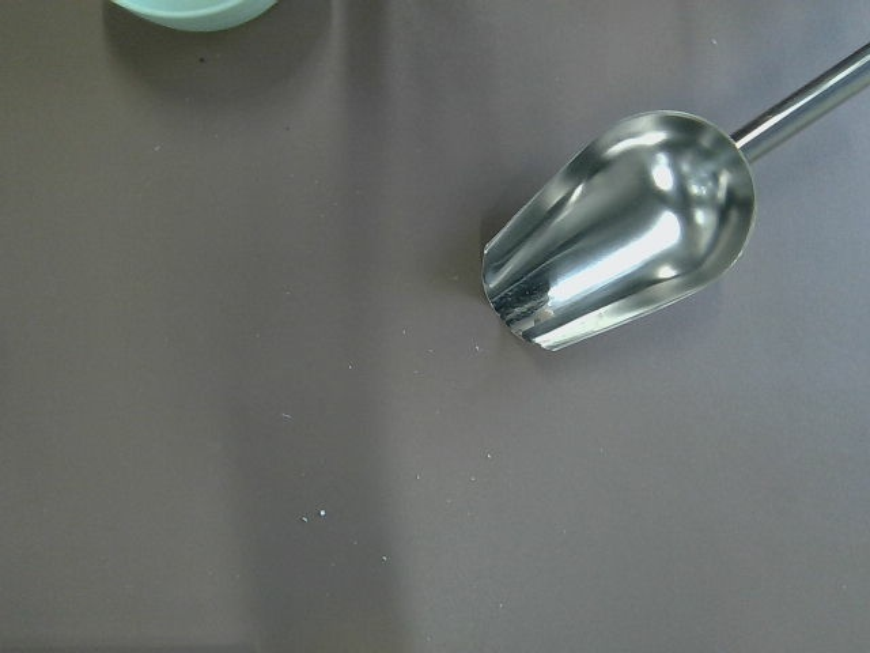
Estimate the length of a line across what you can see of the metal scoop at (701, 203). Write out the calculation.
True size: about 9.1 cm
Opposite edges: (636, 116), (739, 254)
Size in pixels = sqrt((739 - 636)^2 + (254 - 116)^2) = 172 px
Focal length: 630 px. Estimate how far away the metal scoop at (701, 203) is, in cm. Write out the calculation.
Distance from the camera = focal length * true size / size in pixels = 630 * 9.1 / 172 = 33.3 cm
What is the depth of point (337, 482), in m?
0.367
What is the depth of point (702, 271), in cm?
33.7
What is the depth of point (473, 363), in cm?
36.6
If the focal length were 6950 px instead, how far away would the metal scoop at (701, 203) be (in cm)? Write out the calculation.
Distance from the camera = focal length * true size / size in pixels = 6950 * 9.1 / 172 = 367.7 cm
